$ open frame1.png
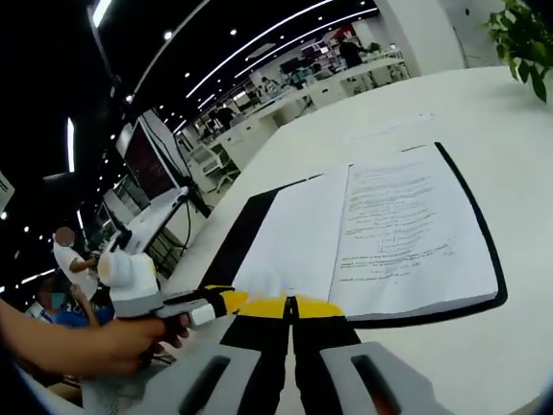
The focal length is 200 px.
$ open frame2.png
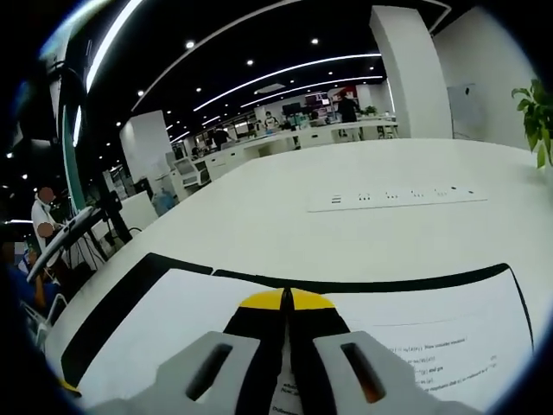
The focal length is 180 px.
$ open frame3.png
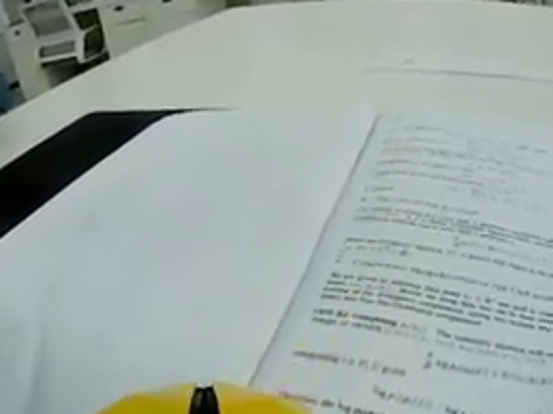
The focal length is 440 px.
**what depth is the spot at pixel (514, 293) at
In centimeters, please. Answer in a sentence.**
Measured from the camera, the spot at pixel (514, 293) is 14.3 cm away.

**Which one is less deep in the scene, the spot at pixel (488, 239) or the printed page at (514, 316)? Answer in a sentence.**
Of the spot at pixel (488, 239) and the printed page at (514, 316), the lower depth value goes to the printed page at (514, 316).

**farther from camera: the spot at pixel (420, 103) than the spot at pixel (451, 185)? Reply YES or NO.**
YES

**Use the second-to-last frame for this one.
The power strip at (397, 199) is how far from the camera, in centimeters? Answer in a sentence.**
The z-distance from the camera to the power strip at (397, 199) is 21.2 cm.

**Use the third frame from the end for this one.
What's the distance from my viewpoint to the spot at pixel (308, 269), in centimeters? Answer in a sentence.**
Seen from the camera, the spot at pixel (308, 269) lies at a depth of 25.6 cm.

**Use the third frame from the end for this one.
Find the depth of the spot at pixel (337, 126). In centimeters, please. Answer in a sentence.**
The spot at pixel (337, 126) has a depth from the camera of 64.1 cm.

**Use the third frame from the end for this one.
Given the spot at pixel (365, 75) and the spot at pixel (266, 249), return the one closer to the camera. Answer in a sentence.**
Between the spot at pixel (266, 249) and the spot at pixel (365, 75), the nearer to the camera turns out to be the spot at pixel (266, 249).

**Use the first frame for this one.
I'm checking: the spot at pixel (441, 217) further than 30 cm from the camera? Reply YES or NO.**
NO

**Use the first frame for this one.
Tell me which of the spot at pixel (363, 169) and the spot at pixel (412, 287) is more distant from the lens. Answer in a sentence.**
Comparing the spot at pixel (363, 169) with the spot at pixel (412, 287), the object at greater depth is the spot at pixel (363, 169).

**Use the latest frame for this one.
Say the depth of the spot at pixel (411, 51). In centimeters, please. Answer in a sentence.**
From the lens, the spot at pixel (411, 51) is about 47.5 cm away.

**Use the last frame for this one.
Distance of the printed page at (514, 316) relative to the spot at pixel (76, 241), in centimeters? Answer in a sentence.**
A string stretched from the spot at pixel (76, 241) to the printed page at (514, 316) would measure 20.4 cm.

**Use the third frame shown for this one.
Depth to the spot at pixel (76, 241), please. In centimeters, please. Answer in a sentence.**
Relative to the camera, the spot at pixel (76, 241) sits at a depth of 21.4 cm.

